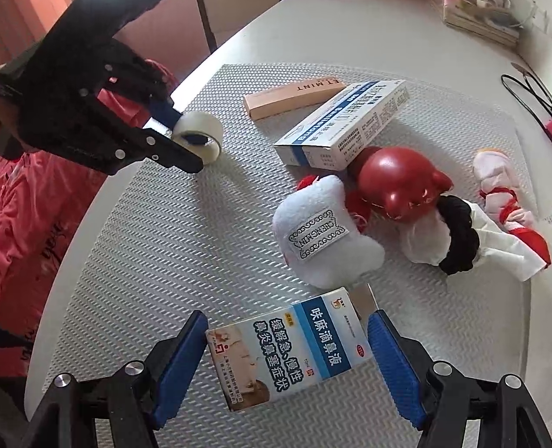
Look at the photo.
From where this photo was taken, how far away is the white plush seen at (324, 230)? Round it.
approximately 13 cm
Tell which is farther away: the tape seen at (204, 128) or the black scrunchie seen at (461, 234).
the tape
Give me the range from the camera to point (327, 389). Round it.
approximately 12 cm
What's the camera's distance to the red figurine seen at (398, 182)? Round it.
approximately 11 cm
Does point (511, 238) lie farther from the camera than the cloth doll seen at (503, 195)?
no
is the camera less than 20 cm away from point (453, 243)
yes
